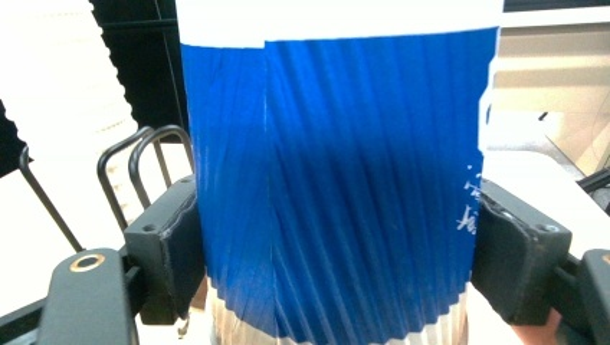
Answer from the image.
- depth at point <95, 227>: 10.3 inches.
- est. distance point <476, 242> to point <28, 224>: 19.0 inches.
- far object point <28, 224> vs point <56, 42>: Point <28, 224>.
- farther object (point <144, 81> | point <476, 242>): Point <144, 81>.
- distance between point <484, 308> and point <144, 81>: 57.5 inches.
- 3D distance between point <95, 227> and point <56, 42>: 5.7 inches.
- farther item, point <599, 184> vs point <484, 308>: Point <599, 184>.
